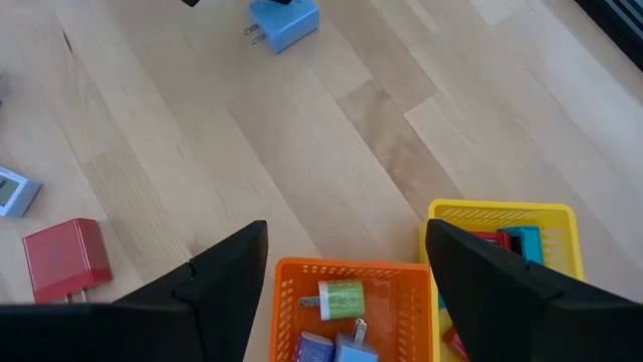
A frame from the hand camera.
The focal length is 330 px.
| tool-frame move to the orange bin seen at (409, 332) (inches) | 2 right, 6 down, 4 forward |
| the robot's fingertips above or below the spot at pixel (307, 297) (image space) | above |
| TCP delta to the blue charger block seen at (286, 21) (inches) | 2 left, 3 up, 10 forward |
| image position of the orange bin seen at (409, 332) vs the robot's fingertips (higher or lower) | lower |
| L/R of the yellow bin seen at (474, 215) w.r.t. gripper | right |
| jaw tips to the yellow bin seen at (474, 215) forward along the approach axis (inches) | 5 |
